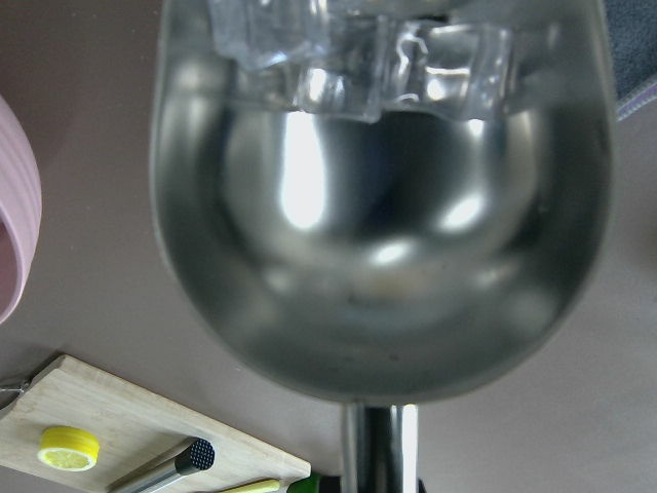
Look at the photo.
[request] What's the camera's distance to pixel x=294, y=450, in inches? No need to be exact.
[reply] ~23 inches
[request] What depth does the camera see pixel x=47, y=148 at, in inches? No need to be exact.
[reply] ~12 inches
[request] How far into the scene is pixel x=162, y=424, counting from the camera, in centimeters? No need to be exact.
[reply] ~50 centimeters
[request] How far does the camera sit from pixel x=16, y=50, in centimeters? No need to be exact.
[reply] ~26 centimeters
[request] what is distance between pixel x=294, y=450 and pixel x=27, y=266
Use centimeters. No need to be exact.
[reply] ~42 centimeters
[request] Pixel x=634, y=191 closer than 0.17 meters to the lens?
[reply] No
